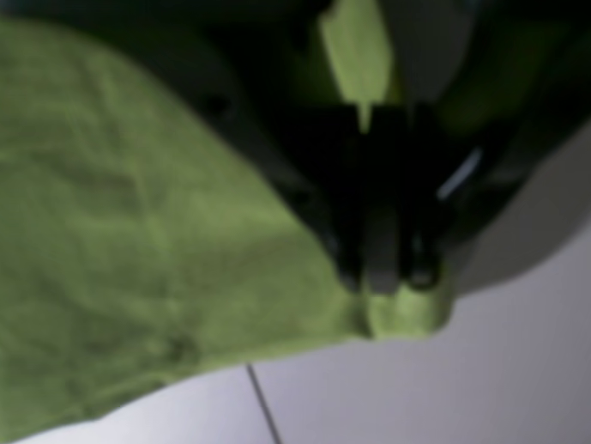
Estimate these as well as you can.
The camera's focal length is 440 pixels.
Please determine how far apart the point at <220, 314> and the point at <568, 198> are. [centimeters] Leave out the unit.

11.8

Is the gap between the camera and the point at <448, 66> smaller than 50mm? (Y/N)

N

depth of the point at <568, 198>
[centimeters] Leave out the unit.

11.4

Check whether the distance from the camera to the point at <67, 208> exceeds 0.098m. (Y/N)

Y

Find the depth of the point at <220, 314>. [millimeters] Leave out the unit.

160

